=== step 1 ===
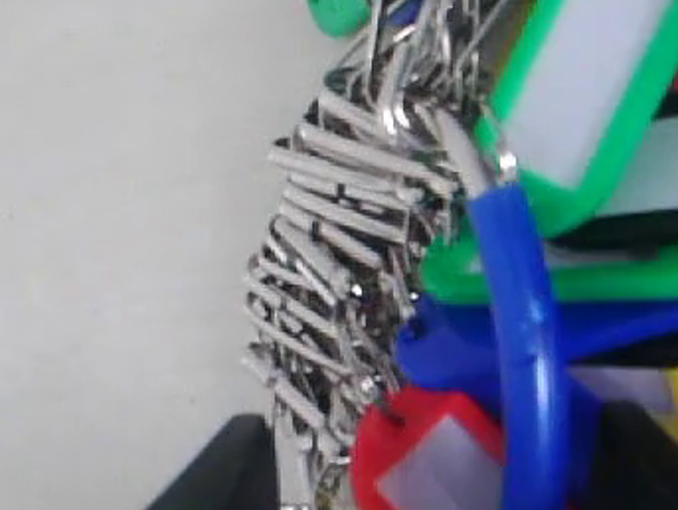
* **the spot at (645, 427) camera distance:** 106 mm.
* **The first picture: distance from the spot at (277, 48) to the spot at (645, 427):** 112 mm.
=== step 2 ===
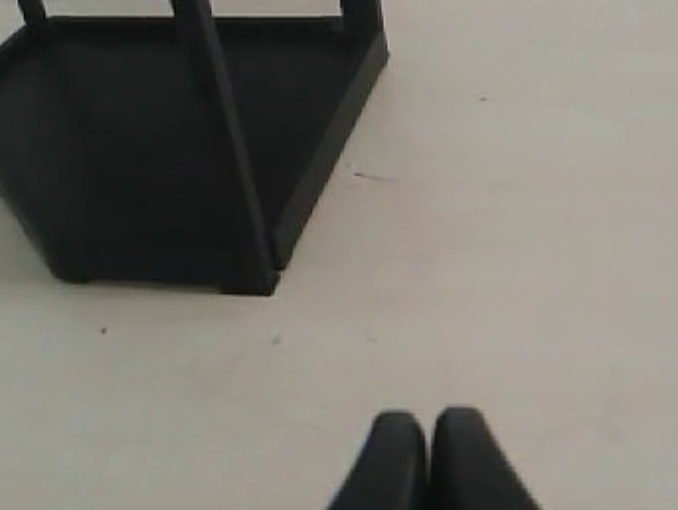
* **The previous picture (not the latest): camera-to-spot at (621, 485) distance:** 100 mm.
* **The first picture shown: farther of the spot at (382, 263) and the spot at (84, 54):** The spot at (84, 54).
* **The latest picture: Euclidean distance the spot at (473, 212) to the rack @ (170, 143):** 169 mm.
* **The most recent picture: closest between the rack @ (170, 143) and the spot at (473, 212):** The spot at (473, 212).
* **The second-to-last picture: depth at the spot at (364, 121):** 133 mm.
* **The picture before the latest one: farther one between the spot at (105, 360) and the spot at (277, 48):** The spot at (105, 360).
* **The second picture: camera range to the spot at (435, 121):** 522 mm.
